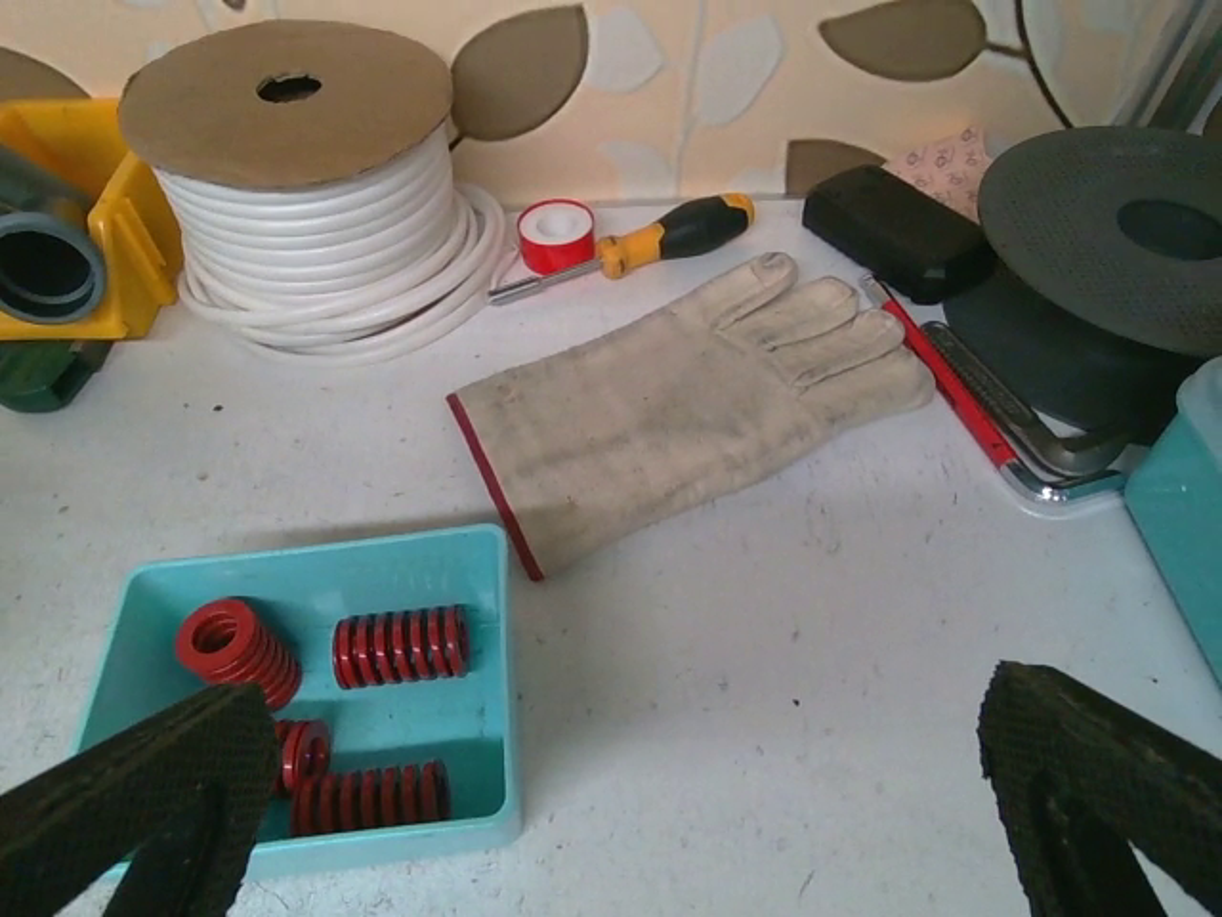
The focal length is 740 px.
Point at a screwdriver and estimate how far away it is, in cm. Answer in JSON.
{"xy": [701, 224], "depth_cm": 47.2}
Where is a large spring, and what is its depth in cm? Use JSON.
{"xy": [358, 801], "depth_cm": 26.6}
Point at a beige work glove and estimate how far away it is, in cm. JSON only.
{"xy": [596, 440], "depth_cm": 37.7}
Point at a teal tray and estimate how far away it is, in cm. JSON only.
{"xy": [455, 721], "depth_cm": 30.8}
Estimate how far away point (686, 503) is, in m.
0.359
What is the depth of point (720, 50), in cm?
48.0
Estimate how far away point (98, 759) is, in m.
0.070
